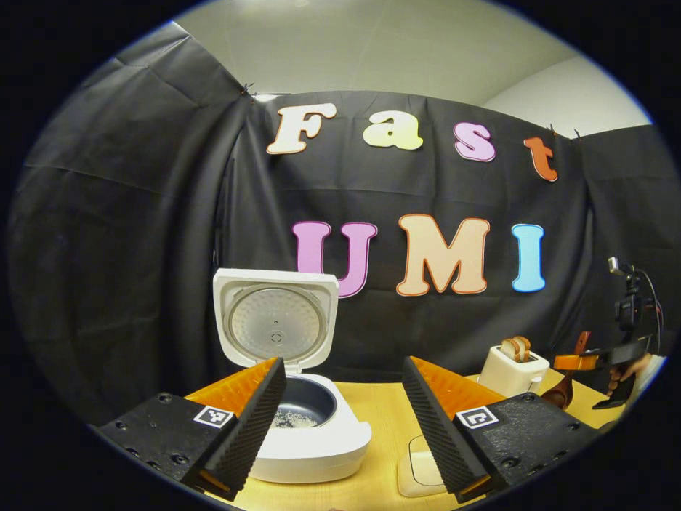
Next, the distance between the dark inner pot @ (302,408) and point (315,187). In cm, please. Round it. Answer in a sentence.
As the crow flies, the dark inner pot @ (302,408) to point (315,187) is 79 cm.
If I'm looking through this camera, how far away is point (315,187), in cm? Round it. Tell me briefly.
The depth of point (315,187) is 81 cm.
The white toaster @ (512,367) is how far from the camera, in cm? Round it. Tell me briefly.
The camera depth at the white toaster @ (512,367) is 38 cm.
